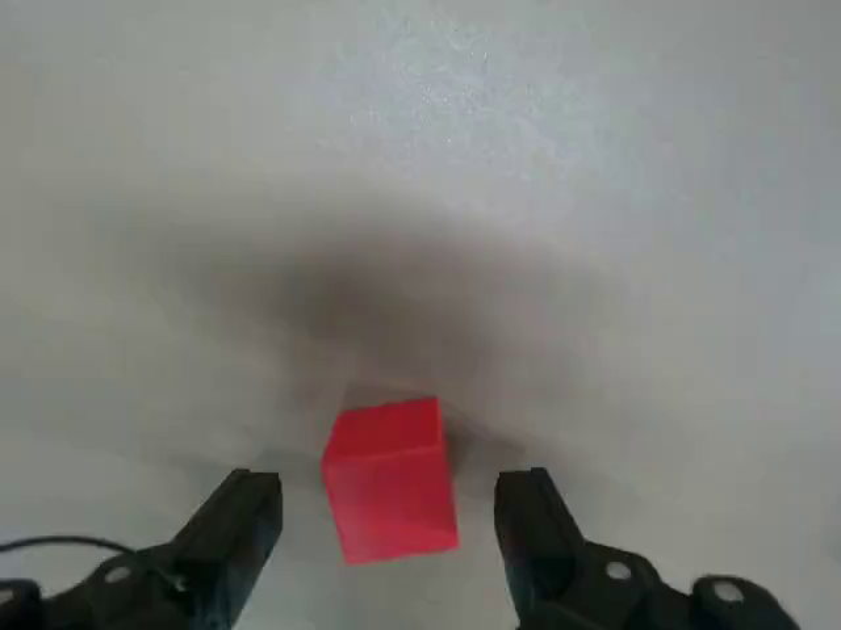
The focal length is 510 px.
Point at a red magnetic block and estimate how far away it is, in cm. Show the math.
Pixel: (390, 481)
Endpoints: (376, 406), (399, 557)
Apparent size = √((399 - 376)² + (557 - 406)²) = 153 px
Physical size ≈ 4.6 cm
Distance = focal length · physical size / apparent size = 510 · 4.6 / 153 = 15.3 cm
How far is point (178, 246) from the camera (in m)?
0.157
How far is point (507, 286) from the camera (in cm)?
16.2
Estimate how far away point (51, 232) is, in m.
0.156
